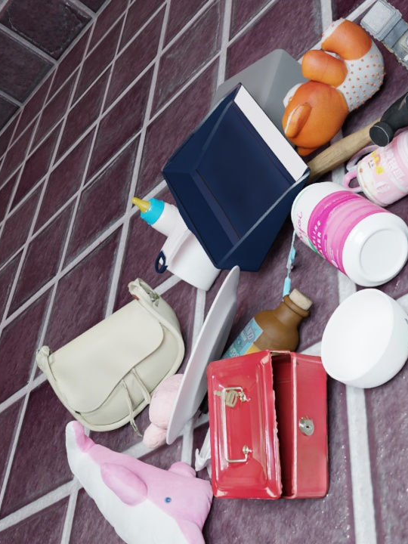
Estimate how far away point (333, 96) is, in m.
0.91
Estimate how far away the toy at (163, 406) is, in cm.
98.3
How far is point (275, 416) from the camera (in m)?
0.72
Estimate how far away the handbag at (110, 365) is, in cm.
104.9
